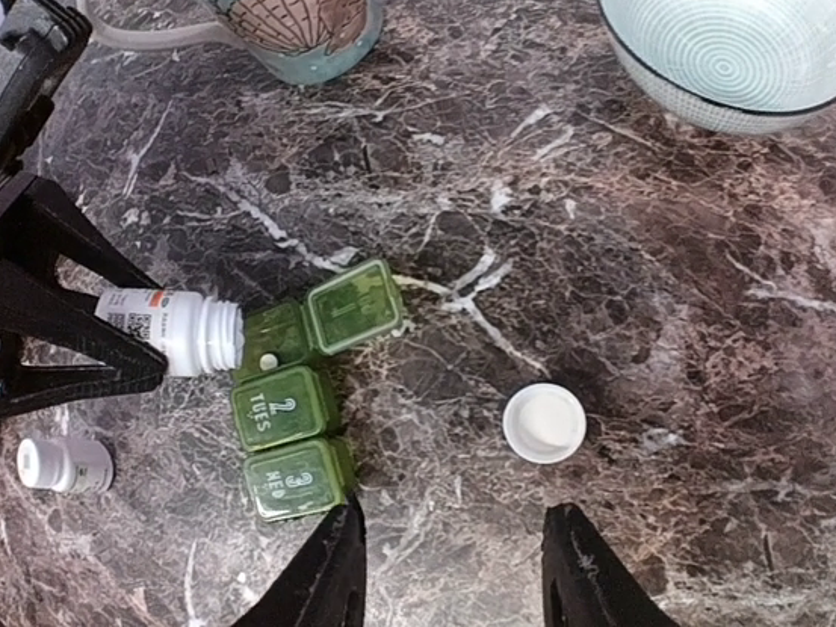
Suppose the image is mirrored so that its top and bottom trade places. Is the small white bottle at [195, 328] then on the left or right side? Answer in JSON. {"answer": "left"}
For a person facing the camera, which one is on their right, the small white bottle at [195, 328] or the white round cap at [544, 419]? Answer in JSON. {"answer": "the small white bottle"}
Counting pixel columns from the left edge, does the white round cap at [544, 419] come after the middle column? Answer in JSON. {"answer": "yes"}
